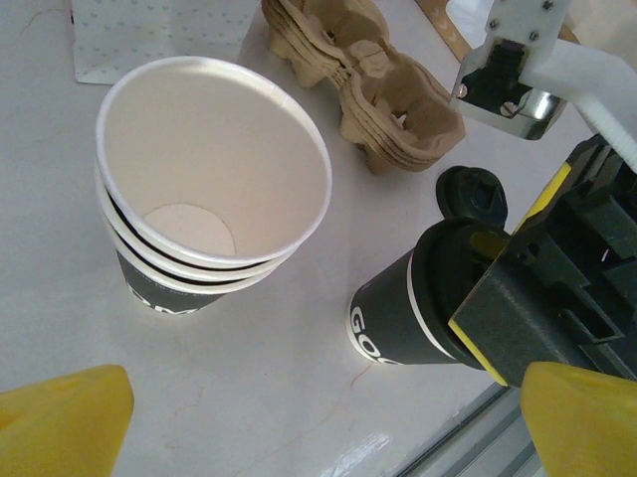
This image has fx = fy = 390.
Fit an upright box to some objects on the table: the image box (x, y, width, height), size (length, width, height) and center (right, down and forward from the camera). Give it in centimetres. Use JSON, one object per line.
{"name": "stacked paper cups", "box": [96, 57, 235, 257], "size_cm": [8.5, 8.4, 14.2], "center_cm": [-6.4, -0.6, 20.4]}

